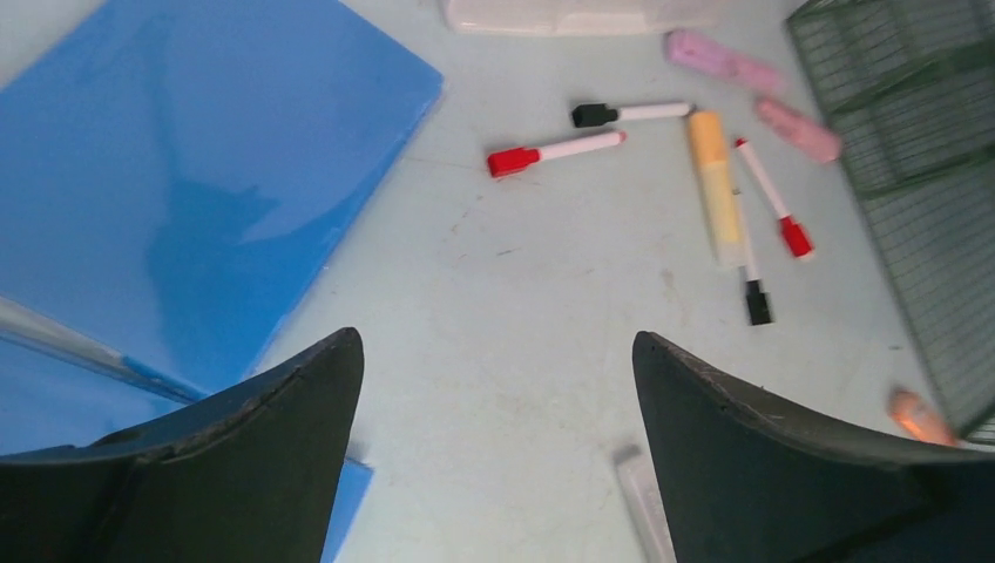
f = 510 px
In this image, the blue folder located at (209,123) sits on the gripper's left.
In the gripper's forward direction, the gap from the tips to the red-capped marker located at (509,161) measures 18 centimetres.
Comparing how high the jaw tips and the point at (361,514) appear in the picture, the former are higher.
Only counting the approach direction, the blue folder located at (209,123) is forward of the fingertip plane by 15 centimetres.
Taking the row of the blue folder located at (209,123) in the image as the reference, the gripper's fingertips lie below it.
